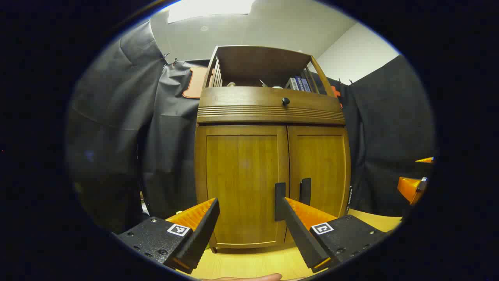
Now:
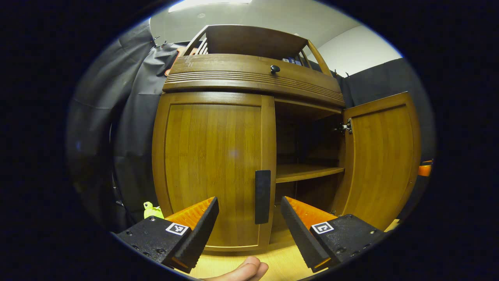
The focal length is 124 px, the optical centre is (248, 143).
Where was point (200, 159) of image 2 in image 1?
[234, 177]
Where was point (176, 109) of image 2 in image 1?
[211, 140]
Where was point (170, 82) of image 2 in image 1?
[203, 115]
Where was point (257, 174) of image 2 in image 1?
[276, 186]
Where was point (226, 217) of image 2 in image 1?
[253, 219]
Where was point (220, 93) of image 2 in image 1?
[245, 127]
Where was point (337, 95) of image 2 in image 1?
[338, 114]
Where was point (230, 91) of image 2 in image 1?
[252, 123]
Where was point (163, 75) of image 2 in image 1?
[181, 96]
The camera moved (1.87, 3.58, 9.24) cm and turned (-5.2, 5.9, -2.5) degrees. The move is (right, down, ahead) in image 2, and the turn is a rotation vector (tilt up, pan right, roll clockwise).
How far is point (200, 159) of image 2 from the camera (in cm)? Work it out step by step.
Same point in image 1: (234, 177)
Lens distortion: too large to triangulate
Depth ≈ 22.2 cm
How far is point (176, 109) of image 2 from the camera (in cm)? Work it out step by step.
Same point in image 1: (211, 140)
Lens distortion: too large to triangulate
Depth ≈ 21.6 cm
